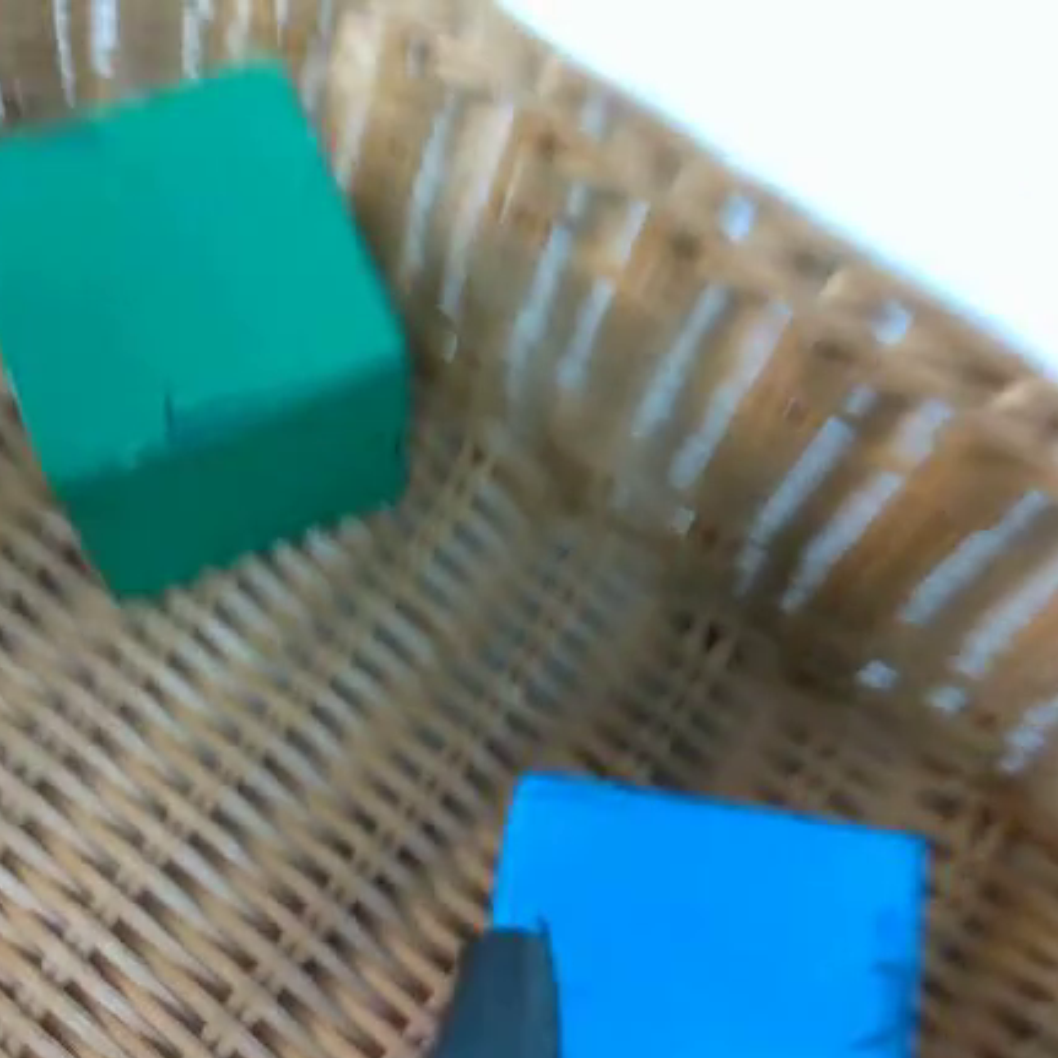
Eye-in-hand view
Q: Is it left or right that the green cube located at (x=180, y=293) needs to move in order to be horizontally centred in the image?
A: right
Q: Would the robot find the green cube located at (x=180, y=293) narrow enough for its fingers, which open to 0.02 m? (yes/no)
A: no
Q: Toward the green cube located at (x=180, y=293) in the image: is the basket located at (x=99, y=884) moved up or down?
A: up
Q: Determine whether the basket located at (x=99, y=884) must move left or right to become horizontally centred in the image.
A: right
